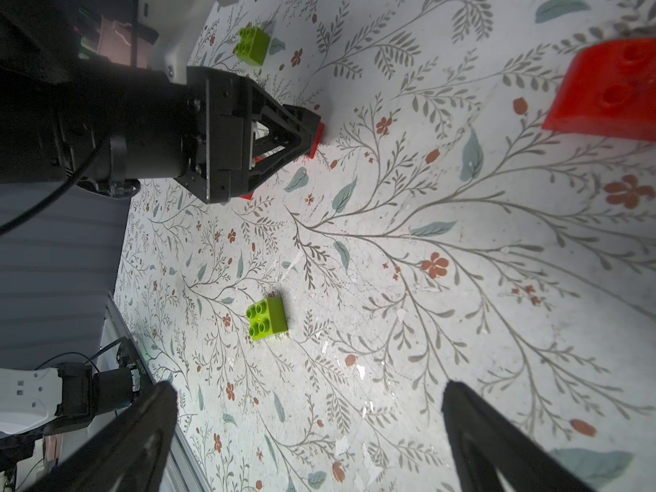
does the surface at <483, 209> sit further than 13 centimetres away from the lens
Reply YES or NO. YES
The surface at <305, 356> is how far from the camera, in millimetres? 249 millimetres
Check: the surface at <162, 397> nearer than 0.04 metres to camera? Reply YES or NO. NO
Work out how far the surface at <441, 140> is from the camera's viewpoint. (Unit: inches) 7.4 inches
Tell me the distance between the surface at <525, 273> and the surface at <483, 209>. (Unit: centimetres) 4.0 centimetres
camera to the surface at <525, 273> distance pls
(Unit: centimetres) 15.5 centimetres
